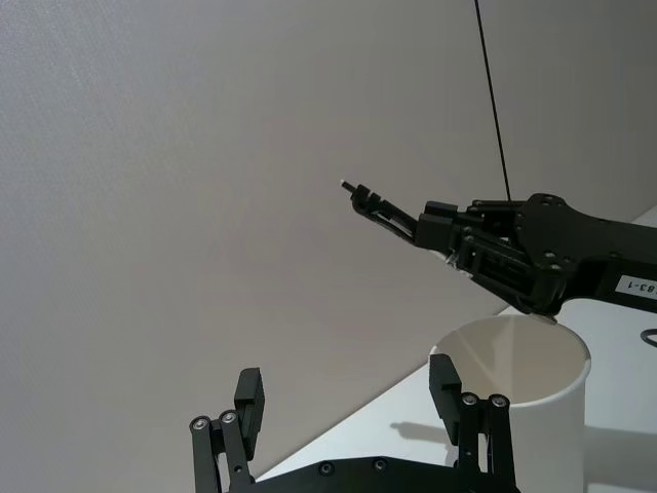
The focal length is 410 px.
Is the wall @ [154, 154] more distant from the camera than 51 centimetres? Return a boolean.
False
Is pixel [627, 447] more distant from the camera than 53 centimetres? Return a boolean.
False
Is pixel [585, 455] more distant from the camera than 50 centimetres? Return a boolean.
False
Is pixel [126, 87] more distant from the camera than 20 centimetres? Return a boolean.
True
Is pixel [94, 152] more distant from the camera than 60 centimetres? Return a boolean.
False
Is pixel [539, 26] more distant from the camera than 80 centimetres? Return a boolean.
False
